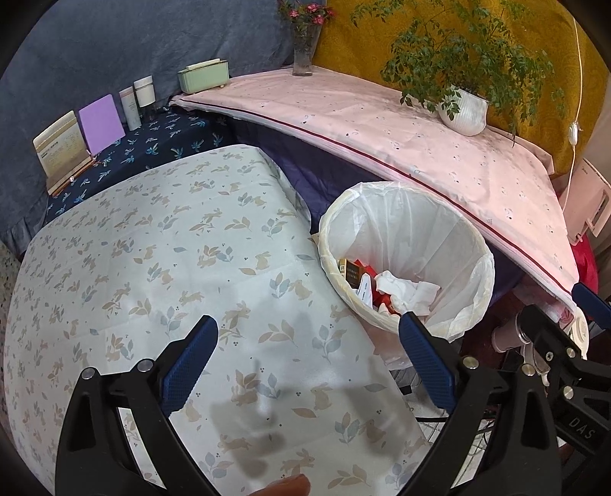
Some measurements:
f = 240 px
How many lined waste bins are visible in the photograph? There is one lined waste bin visible.
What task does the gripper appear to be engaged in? The gripper appears to be clearing items from the patterned table and discarding them in the bin.
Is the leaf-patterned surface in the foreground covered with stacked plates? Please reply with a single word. No
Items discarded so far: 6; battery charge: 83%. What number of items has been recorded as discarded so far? The record states that 6 items have been discarded so far.
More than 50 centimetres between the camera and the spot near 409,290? No
